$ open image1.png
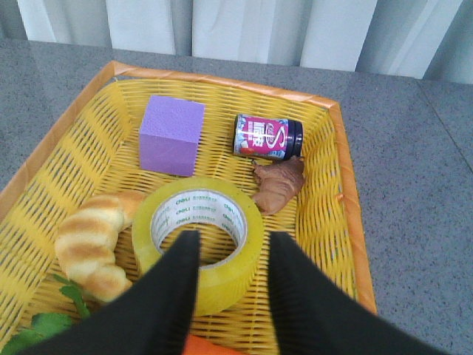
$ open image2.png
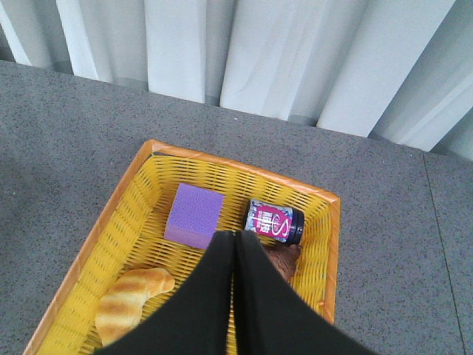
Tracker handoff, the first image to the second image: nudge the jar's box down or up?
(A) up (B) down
B
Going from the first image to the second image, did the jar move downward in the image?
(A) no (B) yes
B
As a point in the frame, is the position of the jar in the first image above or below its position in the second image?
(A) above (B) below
A
